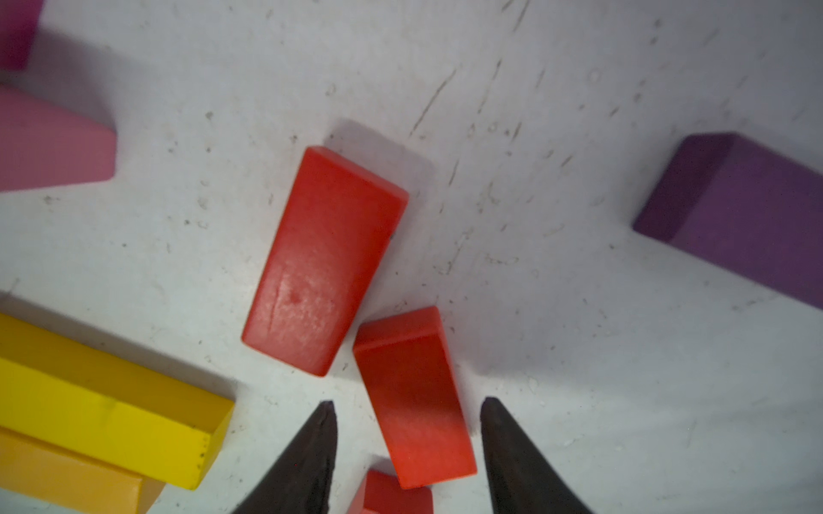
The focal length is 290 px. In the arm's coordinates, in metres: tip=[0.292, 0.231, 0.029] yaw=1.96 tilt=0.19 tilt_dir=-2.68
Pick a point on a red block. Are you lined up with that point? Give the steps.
Red block: pixel (407, 364)
Where the gripper would land: (408, 413)
Error right in the picture: about 0.000 m
Error up in the picture: about 0.018 m
Picture right, in the arm's axes = (cos(yaw), sin(yaw)) = (cos(1.96), sin(1.96)) = (-0.379, 0.925)
Picture up, in the arm's axes = (-sin(yaw), cos(yaw)) = (-0.925, -0.379)
Move = error right * picture right + error up * picture up = 0.000 * (-0.379, 0.925) + 0.018 * (-0.925, -0.379) = (-0.017, -0.007) m
New position = tip + move = (0.292, 0.231) + (-0.017, -0.007) = (0.275, 0.224) m
Length of the move = sqrt((-0.017)^2 + (-0.007)^2) = 0.018 m
Lined up (within 0.02 m)? 0.018 < 0.02, so yes
